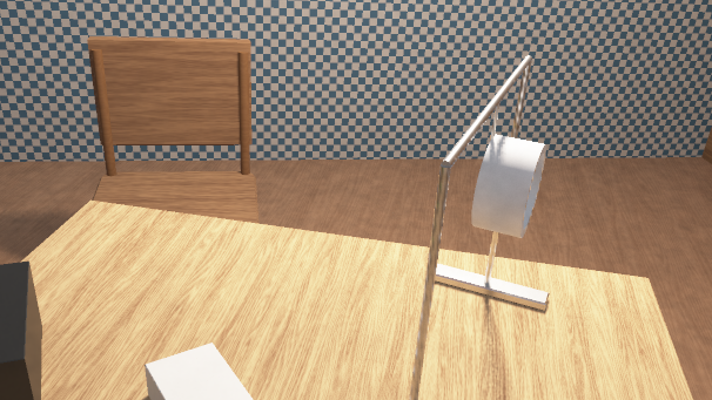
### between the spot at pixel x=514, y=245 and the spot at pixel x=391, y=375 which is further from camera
From the camera's viewpoint, the farther of the spot at pixel x=514, y=245 and the spot at pixel x=391, y=375 is the spot at pixel x=514, y=245.

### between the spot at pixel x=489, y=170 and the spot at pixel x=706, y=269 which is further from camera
From the camera's viewpoint, the farther of the spot at pixel x=489, y=170 and the spot at pixel x=706, y=269 is the spot at pixel x=706, y=269.

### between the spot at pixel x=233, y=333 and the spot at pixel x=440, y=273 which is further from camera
From the camera's viewpoint, the farther of the spot at pixel x=233, y=333 and the spot at pixel x=440, y=273 is the spot at pixel x=440, y=273.

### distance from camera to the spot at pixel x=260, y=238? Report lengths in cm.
The spot at pixel x=260, y=238 appears at a camera distance of 99.8 cm.

